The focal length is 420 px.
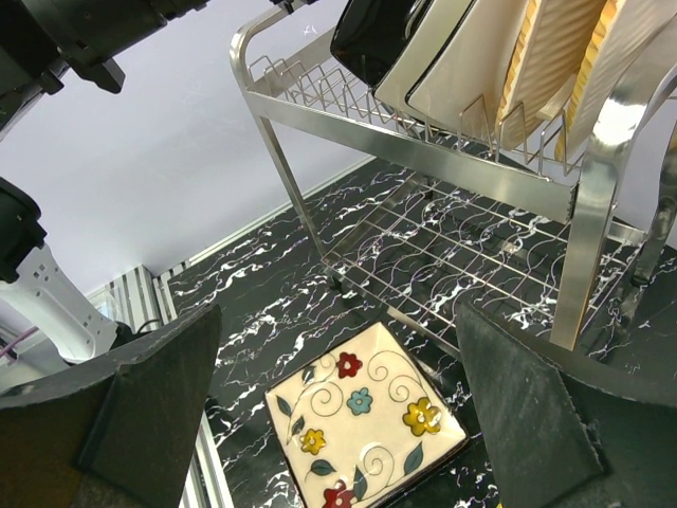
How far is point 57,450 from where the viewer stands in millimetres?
64

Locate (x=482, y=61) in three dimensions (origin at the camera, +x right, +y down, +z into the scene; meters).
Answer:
(0.092, -0.128, 0.269)

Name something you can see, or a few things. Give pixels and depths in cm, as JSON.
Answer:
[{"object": "dish rack", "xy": [580, 254], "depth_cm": 27.5}]

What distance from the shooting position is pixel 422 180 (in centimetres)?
83.4

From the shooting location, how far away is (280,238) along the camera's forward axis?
0.841 meters

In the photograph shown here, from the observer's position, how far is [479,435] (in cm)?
50.2

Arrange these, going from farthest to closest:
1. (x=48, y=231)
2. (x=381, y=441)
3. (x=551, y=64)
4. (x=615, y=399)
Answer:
(x=48, y=231) → (x=381, y=441) → (x=551, y=64) → (x=615, y=399)

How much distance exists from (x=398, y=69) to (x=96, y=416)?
0.256 metres

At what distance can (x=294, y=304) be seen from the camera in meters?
0.719

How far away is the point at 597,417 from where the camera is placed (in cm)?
6.8

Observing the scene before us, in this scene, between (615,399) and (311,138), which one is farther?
(311,138)

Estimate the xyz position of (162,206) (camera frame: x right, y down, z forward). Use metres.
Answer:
(-0.374, -0.107, 0.856)

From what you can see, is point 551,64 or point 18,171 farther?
point 18,171

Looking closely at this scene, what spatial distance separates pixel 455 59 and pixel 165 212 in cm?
75.3

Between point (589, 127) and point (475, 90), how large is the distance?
0.088 m

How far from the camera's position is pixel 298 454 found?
1.748 feet

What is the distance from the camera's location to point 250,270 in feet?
2.641

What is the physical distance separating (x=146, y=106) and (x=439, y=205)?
560 millimetres
